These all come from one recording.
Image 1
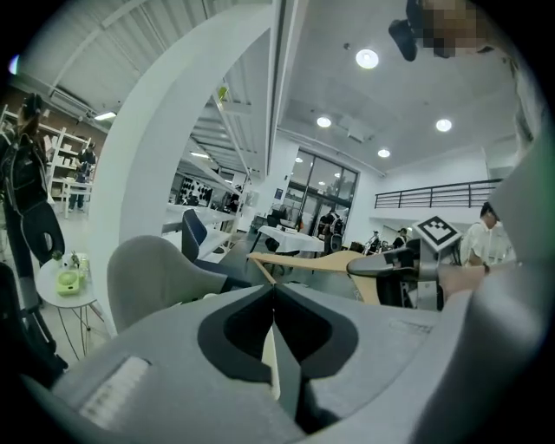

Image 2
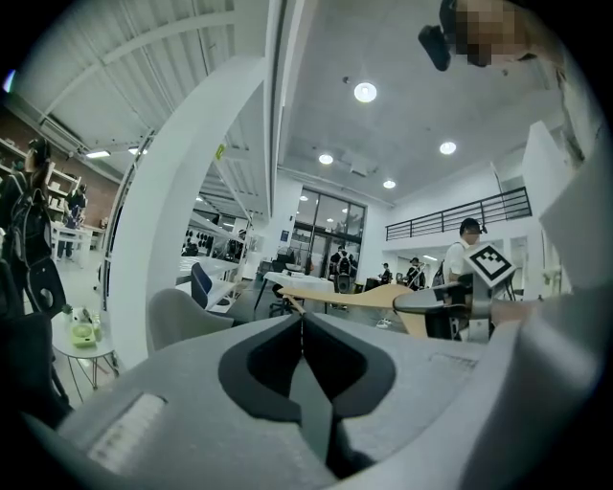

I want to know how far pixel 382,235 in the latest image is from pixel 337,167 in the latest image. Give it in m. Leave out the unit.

4.07

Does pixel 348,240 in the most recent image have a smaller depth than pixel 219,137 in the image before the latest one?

no

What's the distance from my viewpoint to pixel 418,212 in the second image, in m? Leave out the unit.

5.41

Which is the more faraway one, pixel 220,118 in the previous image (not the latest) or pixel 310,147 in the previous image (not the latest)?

pixel 310,147 in the previous image (not the latest)

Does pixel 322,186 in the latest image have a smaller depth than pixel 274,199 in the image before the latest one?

no

